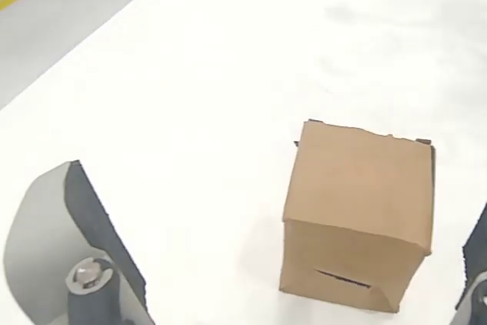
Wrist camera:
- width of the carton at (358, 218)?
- 7.4 cm
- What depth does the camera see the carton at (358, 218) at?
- 18.5 cm
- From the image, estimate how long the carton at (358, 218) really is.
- 10.8 cm
